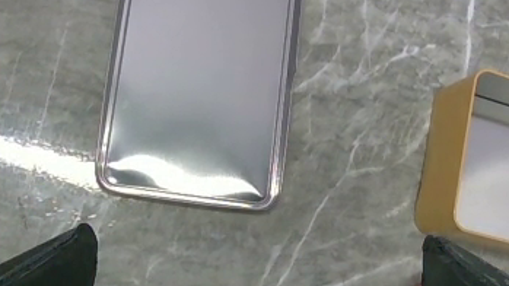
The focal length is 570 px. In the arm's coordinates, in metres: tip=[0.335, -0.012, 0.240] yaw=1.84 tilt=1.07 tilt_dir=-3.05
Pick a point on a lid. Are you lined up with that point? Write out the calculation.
Lid: at (201, 57)
Spot straight below the gripper: (160, 257)
Offset right in the picture ≈ 0.021 m
Offset up in the picture ≈ 0.133 m
Picture right, in the arm's axes = (cos(yaw), sin(yaw)) = (cos(1.84), sin(1.84)) = (-0.266, 0.964)
Picture up, in the arm's axes = (-sin(yaw), cos(yaw)) = (-0.964, -0.266)
Move = offset right × picture right + offset up × picture up = 0.021 × (-0.266, 0.964) + 0.133 × (-0.964, -0.266) = (-0.134, -0.015) m
New position = tip + move = (0.335, -0.012) + (-0.134, -0.015) = (0.201, -0.027) m
Distance to move = √((-0.134)² + (-0.015)²) = 0.135 m
Lined up (within 0.02 m)? 0.135 ≥ 0.02, so no
